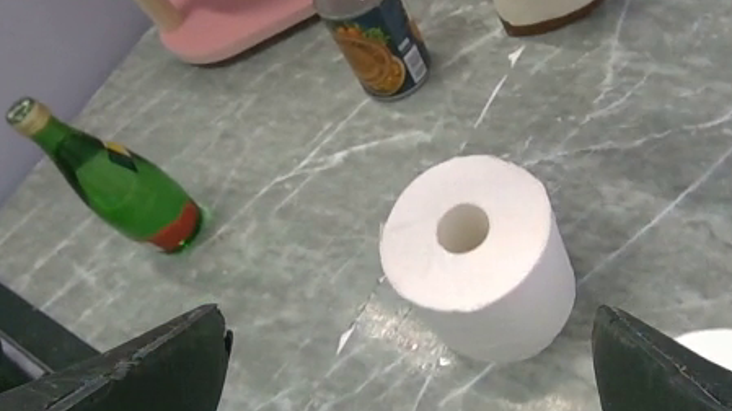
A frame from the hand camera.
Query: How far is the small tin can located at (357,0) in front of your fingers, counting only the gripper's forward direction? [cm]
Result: 41.6 centimeters
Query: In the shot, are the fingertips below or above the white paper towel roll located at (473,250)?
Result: Below
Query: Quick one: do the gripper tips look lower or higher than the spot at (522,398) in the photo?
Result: Higher
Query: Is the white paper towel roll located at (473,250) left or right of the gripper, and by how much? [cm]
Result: Right by 3.2 centimeters
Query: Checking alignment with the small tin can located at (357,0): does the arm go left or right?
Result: Left
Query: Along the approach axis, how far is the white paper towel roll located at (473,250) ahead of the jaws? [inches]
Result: 7.1 inches
